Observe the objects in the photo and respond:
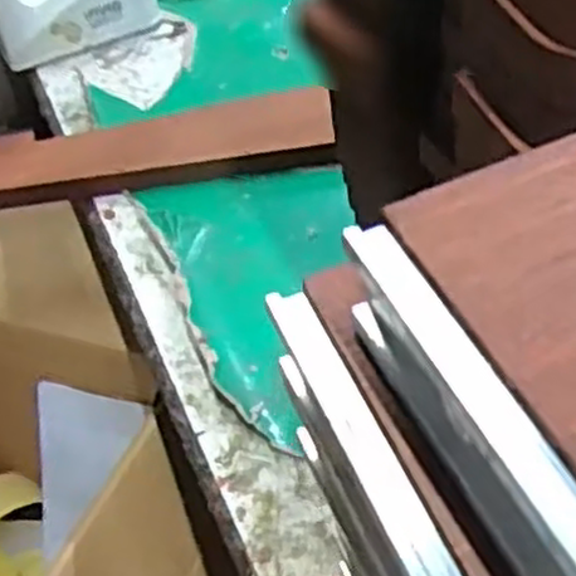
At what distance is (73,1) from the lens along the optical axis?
2.308ft

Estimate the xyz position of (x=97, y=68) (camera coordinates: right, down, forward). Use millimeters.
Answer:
(-139, -160, 719)

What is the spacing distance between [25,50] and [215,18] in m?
0.141

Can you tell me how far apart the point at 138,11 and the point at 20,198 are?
18.8cm

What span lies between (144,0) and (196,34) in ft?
0.150

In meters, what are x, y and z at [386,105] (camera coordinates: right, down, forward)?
(0.037, -0.066, 0.345)

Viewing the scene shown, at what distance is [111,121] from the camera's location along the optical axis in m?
0.665

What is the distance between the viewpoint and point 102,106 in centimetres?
67.0

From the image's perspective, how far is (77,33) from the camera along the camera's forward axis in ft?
2.360

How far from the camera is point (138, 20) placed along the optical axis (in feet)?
2.403

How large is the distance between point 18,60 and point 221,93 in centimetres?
16.2

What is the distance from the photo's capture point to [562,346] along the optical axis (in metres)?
0.081

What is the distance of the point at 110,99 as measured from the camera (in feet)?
2.214

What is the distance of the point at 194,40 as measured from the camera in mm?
725

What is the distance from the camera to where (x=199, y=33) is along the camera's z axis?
2.389ft

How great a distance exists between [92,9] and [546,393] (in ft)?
2.250

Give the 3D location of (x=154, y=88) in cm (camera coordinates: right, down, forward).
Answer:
(-9.4, -14.1, 69.1)
